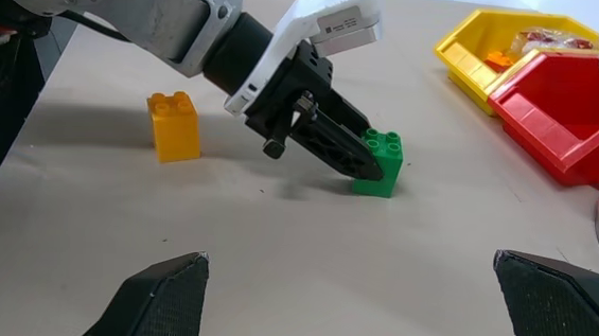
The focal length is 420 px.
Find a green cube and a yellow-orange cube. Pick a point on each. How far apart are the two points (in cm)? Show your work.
Green cube: at (385, 145), depth ≈ 30.0 cm
Yellow-orange cube: at (173, 113), depth ≈ 28.3 cm
Offset in the image plane ≈ 14.8 cm
Depth offset = 30.0 - 28.3 = 1.7 cm
Straight-line distance = sqrt(offset in the image plane^2 + depth offset^2) = sqrt(14.8^2 + 1.7^2) = 14.9 cm
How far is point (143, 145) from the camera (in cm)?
31.0
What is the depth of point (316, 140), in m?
0.274
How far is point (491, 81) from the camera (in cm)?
42.3
